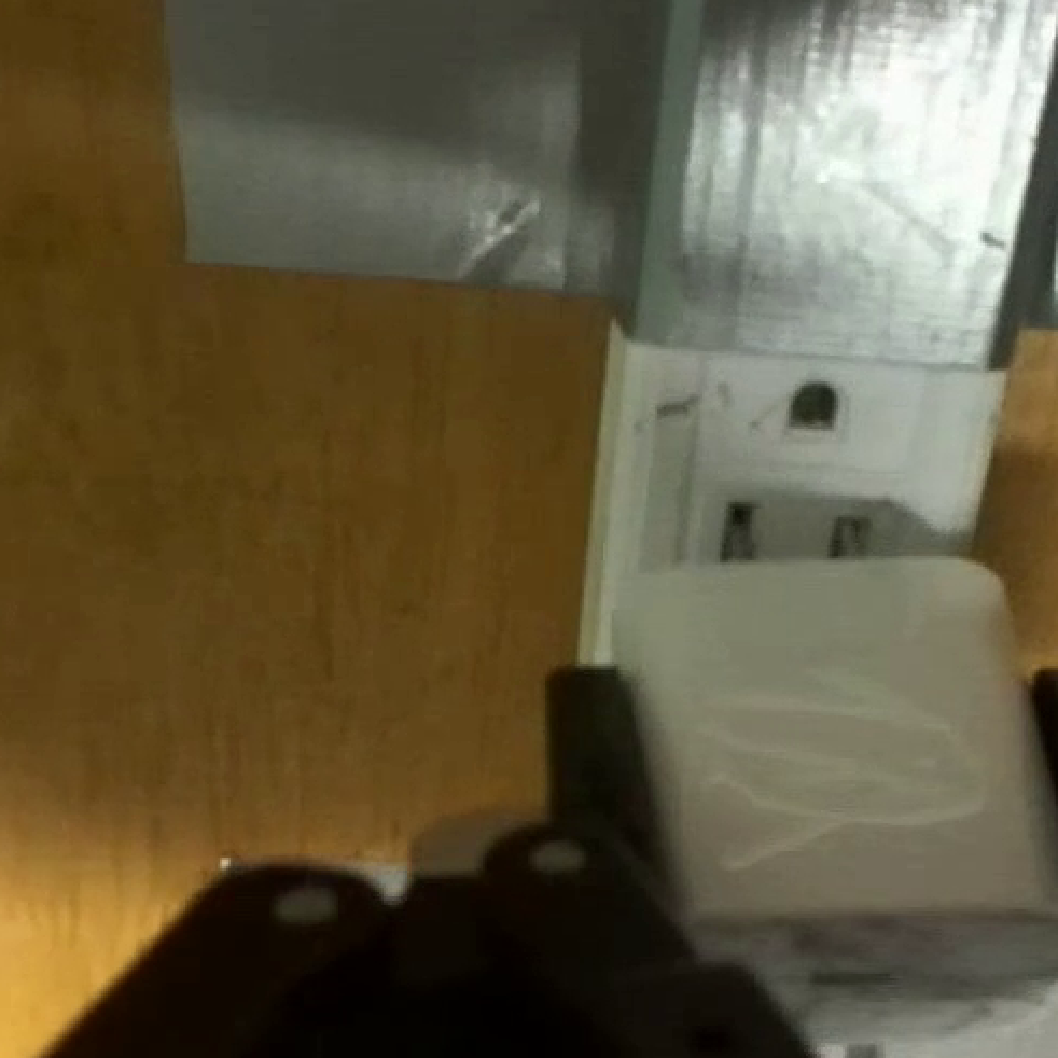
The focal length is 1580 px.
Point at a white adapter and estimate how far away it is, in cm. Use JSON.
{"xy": [817, 727], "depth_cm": 15.9}
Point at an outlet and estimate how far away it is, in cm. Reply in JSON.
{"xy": [806, 464], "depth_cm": 18.0}
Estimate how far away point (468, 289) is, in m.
0.196
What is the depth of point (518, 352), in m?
0.200
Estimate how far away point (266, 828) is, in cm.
22.9
